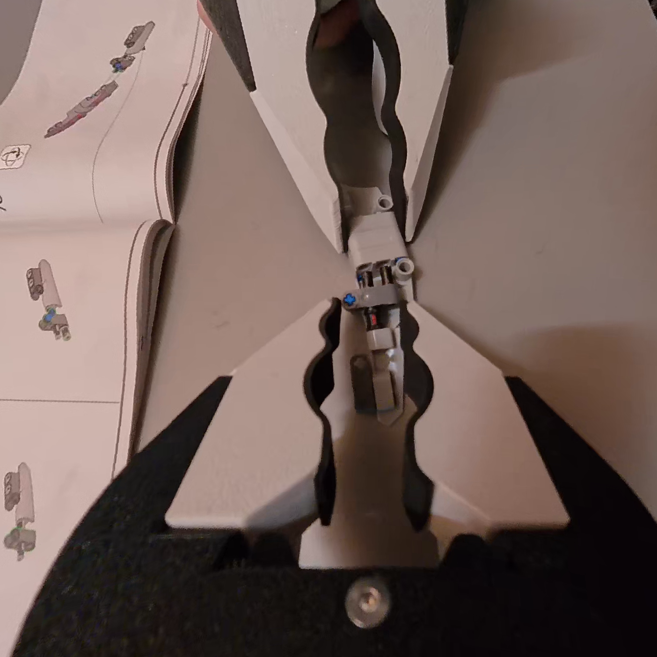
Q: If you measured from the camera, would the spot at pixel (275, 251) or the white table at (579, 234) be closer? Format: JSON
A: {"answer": "white table at (579, 234)"}
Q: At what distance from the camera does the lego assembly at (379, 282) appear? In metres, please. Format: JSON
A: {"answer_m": 0.157}
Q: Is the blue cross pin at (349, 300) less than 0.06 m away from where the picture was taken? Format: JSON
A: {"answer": false}
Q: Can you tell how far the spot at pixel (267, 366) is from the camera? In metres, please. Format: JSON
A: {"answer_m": 0.101}
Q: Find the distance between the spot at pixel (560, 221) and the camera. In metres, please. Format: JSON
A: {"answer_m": 0.153}
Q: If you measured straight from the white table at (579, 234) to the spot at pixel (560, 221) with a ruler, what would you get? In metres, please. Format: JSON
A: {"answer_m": 0.009}
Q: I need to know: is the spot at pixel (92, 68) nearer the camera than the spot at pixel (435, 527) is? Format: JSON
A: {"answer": false}
